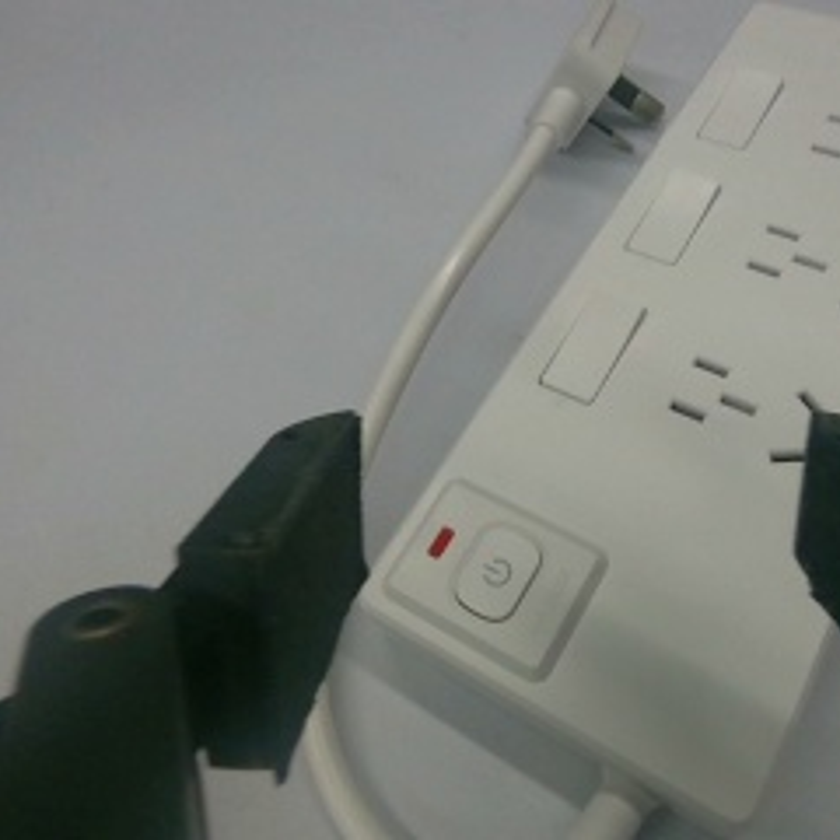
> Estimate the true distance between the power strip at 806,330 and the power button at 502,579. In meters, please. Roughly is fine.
0.09 meters
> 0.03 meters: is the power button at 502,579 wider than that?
no
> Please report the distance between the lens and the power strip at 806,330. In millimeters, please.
173 millimeters
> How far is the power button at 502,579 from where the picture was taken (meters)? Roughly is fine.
0.15 meters
